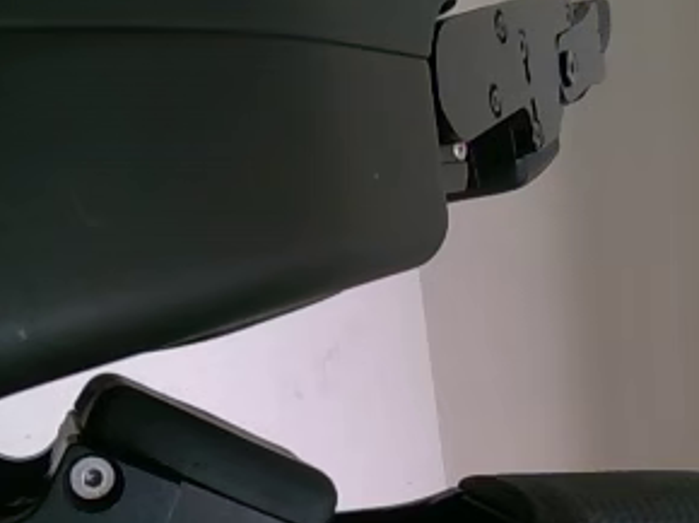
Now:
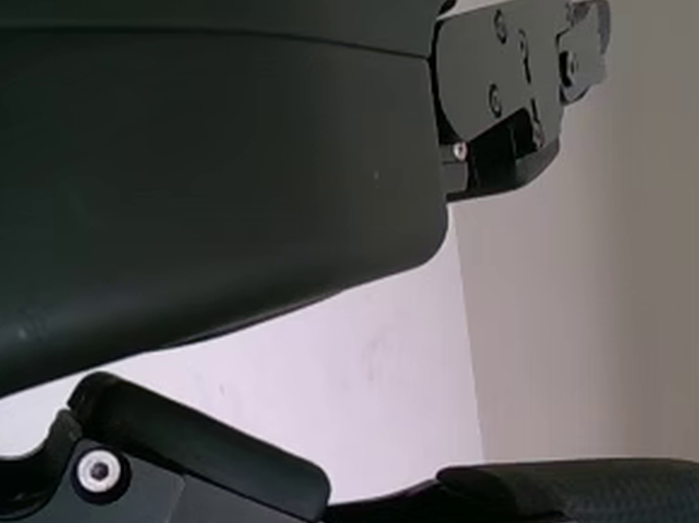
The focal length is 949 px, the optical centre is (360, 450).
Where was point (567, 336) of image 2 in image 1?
[528, 348]
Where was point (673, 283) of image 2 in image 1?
[633, 295]
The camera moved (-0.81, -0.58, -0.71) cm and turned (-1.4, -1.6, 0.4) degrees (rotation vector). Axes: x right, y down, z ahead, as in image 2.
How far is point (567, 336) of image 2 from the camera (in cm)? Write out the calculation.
Match in image 1: (528, 348)
Lens distortion: small
Without the rotation = (528, 348) rotated by (1.4, 1.6, -0.4) degrees = (555, 323)
Disparity in y = 323 - 336 = -13 px
Pixels from centre = 323 - 450 = -127 px
Depth = (focal length * move down - pixels from centre * move ahead) / disparity = (949 * (-0.58) - (-127) * (-0.71)) / (-13) = (-550.42 - 90.17) / (-13) = -640.59 / (-13) = 49.3 cm
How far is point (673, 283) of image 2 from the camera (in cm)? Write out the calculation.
Match in image 1: (633, 295)
Lens distortion: small
Without the rotation = (633, 295) rotated by (1.4, 1.6, -0.4) degrees = (662, 268)
Disparity in y = 268 - 283 = -15 px
Pixels from centre = 268 - 450 = -182 px
Depth = (focal length * move down - pixels from centre * move ahead) / disparity = (949 * (-0.58) - (-182) * (-0.71)) / (-15) = (-550.42 - 129.22) / (-15) = -679.64 / (-15) = 45.3 cm
